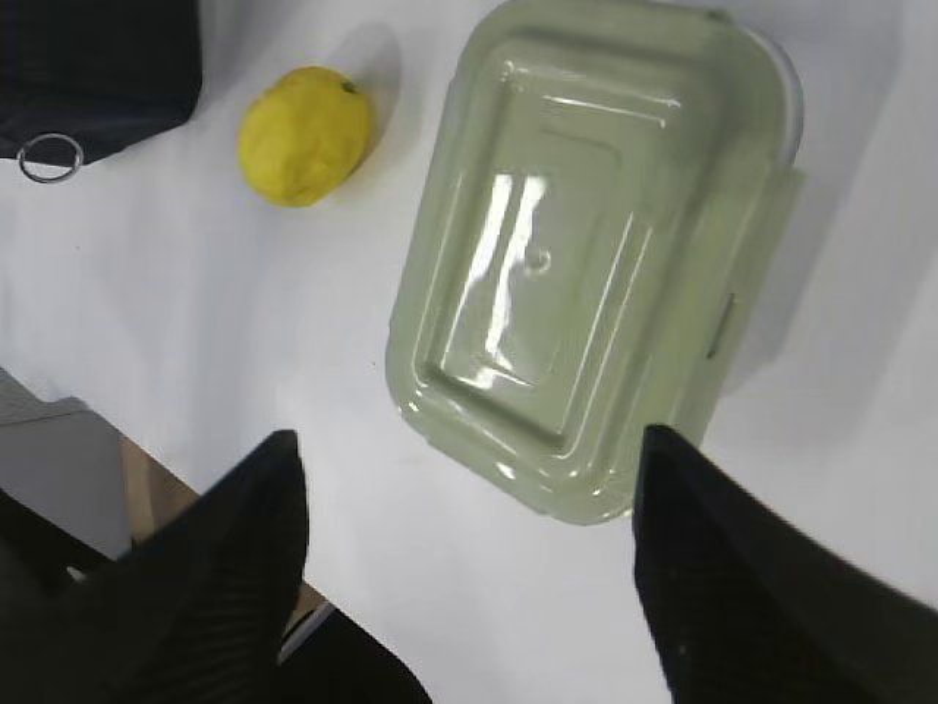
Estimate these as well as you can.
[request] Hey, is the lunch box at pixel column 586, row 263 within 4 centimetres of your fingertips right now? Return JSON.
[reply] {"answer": false}
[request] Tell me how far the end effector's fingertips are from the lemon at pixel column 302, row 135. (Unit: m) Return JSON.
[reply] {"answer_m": 0.211}
